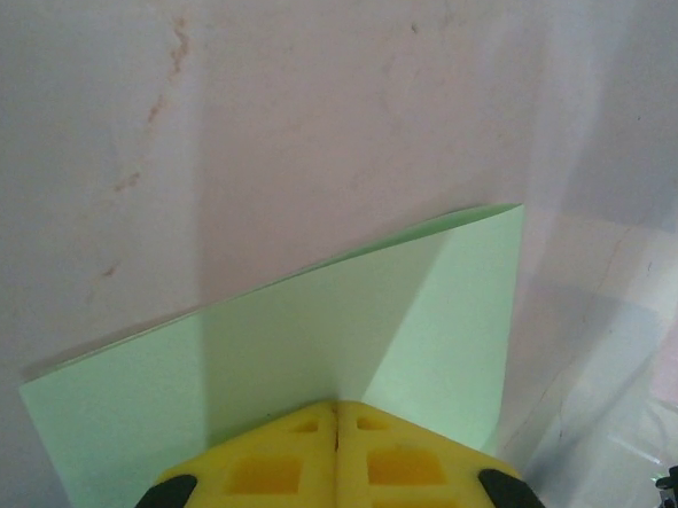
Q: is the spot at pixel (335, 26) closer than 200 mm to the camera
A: Yes
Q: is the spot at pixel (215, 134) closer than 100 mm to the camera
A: Yes
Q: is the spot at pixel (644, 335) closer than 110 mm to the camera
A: No
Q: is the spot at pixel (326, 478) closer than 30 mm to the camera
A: No
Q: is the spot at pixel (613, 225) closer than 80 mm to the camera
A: No
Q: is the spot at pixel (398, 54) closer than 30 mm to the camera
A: No
